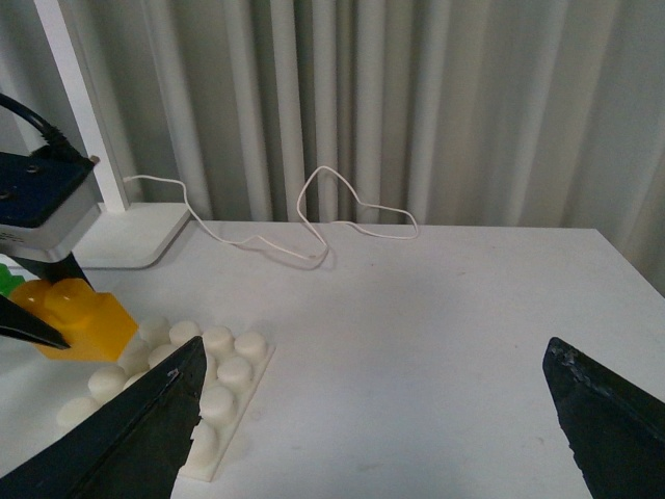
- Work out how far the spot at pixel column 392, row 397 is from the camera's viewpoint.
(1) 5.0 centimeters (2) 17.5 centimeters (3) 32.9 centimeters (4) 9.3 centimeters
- (3)
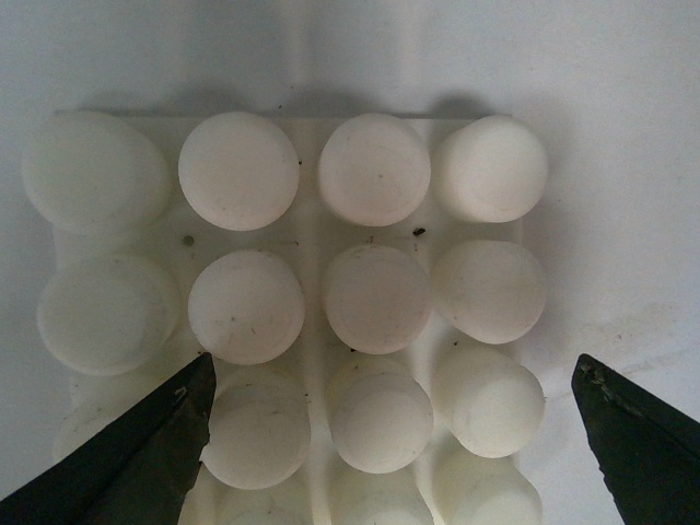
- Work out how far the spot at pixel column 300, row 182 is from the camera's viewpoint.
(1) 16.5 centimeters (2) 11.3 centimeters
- (2)
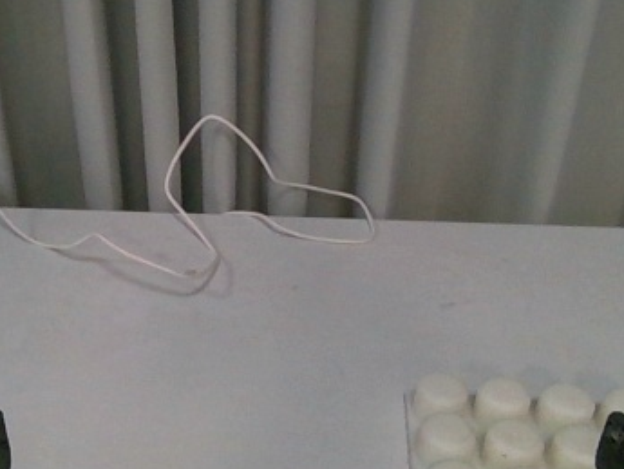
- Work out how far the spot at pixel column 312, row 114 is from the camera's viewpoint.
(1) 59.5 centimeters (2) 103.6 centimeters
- (1)
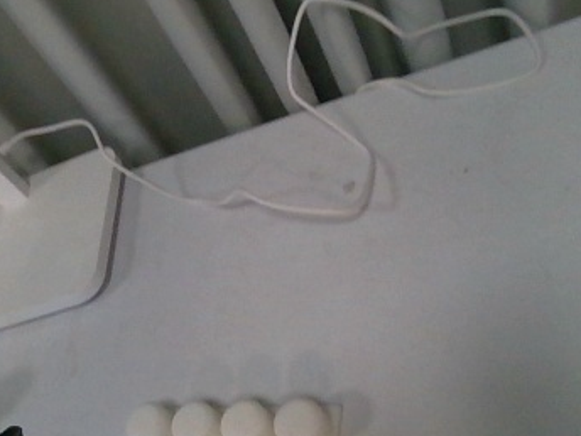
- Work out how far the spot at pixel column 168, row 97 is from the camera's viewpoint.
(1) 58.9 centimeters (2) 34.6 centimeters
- (1)
